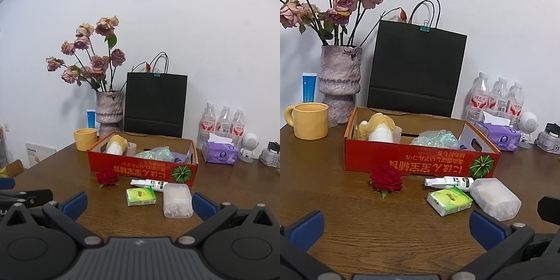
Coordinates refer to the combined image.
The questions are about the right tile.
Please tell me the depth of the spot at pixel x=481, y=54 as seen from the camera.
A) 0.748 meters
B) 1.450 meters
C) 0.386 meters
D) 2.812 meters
A
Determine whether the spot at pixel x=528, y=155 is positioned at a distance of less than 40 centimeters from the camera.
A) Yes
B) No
B
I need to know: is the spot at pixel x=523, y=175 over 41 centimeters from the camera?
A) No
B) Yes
B
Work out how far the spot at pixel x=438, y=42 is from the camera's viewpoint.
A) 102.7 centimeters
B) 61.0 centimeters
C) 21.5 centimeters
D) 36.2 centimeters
B
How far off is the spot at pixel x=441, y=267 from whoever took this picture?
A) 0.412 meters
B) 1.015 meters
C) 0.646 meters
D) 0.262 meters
D
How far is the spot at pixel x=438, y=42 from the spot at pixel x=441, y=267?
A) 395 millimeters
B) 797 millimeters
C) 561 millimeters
C
